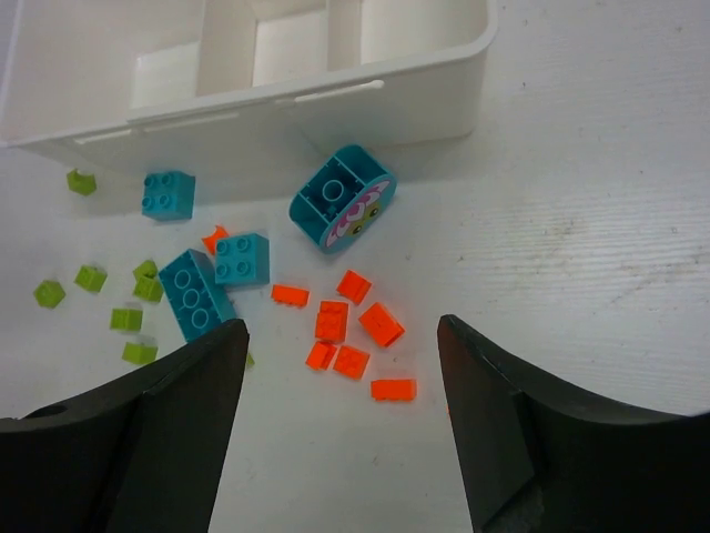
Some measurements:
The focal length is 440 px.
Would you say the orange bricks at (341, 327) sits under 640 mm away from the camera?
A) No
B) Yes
B
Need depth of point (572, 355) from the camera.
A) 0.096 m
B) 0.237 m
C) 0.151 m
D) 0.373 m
B
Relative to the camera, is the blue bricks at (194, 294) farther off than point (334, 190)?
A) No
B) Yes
B
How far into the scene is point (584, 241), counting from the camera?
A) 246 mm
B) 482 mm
A
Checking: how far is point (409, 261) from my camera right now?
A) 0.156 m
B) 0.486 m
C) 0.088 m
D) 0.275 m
D
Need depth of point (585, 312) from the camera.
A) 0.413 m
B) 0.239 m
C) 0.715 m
B
